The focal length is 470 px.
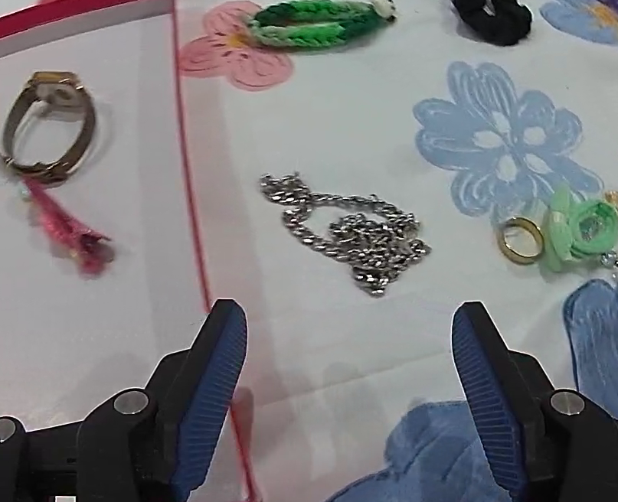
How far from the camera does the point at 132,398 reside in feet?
0.268

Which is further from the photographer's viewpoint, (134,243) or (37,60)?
(37,60)

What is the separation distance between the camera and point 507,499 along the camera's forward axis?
14.3 cm

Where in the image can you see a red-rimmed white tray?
(188, 148)

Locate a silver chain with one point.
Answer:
(356, 233)

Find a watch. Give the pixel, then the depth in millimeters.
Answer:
[53, 129], 225 millimeters

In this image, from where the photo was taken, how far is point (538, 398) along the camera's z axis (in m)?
0.078

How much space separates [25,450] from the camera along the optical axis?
70 millimetres

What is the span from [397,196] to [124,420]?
0.167 meters

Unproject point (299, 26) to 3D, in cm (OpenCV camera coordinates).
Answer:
(-0.7, -13.1, 25.5)

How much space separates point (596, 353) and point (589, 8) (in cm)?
30.7

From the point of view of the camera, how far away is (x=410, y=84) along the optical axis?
245 mm

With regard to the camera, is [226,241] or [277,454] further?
[226,241]

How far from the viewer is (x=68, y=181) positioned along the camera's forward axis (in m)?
0.210

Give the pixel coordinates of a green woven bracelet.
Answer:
(325, 22)

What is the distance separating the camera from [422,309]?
0.190 metres

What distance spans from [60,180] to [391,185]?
162 millimetres

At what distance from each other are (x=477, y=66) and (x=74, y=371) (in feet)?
0.873

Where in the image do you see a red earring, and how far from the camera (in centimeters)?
(80, 236), 17.9 centimeters

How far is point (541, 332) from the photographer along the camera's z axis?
0.182 metres

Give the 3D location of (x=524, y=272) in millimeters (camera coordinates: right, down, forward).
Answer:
(98, 12, 201)

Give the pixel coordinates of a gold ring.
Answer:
[521,240]

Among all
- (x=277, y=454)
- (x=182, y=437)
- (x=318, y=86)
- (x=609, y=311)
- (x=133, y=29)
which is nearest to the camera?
(x=182, y=437)
